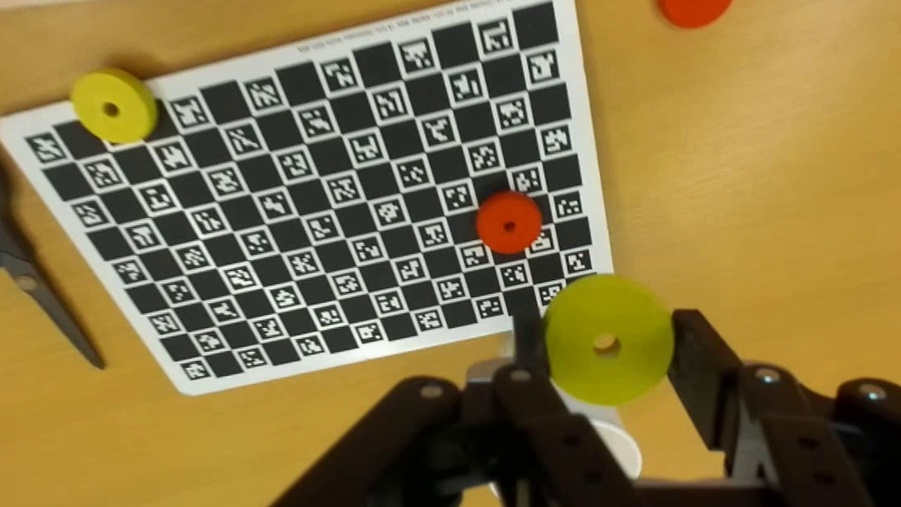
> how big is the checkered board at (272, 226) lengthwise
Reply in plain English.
In the real world, the longest dimension of the checkered board at (272, 226) is about 29.8 centimeters.
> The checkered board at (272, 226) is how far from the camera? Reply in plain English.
Looking through the camera, the checkered board at (272, 226) is about 34.2 centimeters away.
